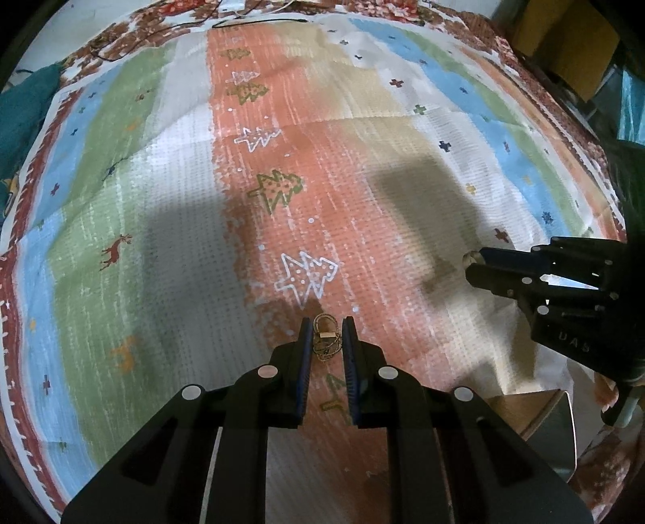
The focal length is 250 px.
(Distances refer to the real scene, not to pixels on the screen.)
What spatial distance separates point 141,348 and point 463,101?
469mm

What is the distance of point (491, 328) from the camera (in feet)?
0.545

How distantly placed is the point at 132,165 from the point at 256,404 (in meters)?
0.216

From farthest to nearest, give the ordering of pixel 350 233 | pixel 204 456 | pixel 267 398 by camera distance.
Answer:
pixel 350 233, pixel 267 398, pixel 204 456

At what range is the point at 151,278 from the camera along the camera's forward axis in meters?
0.141

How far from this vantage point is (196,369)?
0.418ft

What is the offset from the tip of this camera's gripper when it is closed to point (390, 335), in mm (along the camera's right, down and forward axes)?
(42, 11, 24)

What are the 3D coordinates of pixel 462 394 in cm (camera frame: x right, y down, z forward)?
(4.4, 4.1, 6.3)

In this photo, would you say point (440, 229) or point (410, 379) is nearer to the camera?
point (410, 379)

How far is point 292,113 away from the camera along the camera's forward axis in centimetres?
20.8

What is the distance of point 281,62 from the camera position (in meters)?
0.244

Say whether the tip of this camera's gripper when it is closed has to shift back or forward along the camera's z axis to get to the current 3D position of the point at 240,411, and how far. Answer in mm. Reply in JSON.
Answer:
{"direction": "back", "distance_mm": 71}

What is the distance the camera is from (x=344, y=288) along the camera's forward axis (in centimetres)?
16.0

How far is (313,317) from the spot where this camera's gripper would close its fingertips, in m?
0.022

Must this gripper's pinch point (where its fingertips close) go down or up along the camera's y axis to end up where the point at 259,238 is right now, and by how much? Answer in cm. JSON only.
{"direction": "up", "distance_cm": 5.4}

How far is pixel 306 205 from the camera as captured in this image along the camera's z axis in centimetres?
17.6

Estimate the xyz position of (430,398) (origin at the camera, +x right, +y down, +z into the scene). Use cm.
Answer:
(3.4, 4.4, 6.8)

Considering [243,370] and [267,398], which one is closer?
[267,398]

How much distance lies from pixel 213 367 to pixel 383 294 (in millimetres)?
120

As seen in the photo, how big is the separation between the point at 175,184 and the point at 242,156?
0.060 metres

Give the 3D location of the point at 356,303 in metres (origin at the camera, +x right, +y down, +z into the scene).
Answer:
(0.019, 0.024, 0.158)

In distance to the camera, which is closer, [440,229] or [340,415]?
[340,415]

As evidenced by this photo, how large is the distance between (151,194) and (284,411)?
19.2cm

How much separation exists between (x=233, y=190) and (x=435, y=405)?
0.593ft

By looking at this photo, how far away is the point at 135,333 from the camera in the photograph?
0.415 feet

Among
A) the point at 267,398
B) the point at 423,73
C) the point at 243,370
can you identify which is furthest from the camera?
the point at 423,73

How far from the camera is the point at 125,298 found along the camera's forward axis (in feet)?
0.435
